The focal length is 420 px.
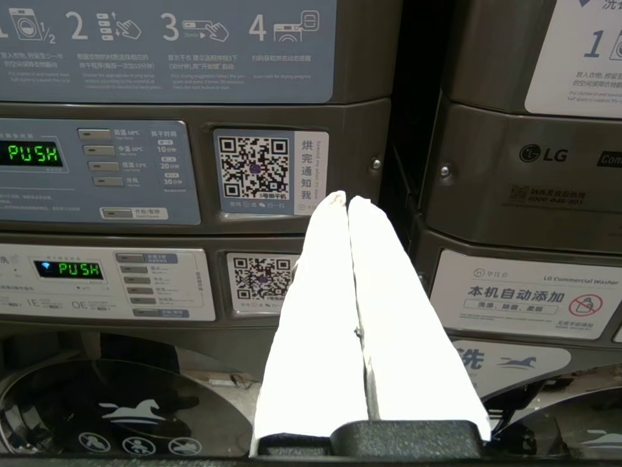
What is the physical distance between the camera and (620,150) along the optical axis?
13.93 inches

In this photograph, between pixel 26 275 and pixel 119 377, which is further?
pixel 119 377

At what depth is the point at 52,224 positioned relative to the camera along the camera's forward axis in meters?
0.417

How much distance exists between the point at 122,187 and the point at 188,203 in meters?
0.061

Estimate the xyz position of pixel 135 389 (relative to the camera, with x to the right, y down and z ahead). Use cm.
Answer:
(-25.7, 22.7, 61.2)

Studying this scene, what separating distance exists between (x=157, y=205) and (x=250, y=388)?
31.9 cm

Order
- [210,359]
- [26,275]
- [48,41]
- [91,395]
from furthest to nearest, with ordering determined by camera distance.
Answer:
[91,395] → [210,359] → [26,275] → [48,41]

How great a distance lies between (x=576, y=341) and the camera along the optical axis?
1.599 ft

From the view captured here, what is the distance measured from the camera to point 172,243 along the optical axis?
0.429 m

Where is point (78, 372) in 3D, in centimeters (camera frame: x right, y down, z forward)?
(-33.3, 19.8, 59.7)

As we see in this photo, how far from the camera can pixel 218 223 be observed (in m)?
0.417

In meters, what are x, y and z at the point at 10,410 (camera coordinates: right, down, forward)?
(-0.475, 0.279, 0.657)

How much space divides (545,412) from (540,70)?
19.19 inches

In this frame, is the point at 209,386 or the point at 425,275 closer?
the point at 425,275

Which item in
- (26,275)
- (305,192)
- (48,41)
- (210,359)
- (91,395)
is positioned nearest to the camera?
(48,41)

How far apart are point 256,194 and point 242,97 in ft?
0.304

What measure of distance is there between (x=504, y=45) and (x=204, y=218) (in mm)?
296

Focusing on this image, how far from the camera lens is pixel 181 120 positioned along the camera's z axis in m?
0.354

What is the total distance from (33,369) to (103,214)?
1.108ft

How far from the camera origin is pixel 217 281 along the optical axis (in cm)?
46.2

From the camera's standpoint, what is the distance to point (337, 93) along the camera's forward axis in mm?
349

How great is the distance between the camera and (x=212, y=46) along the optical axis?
12.64 inches
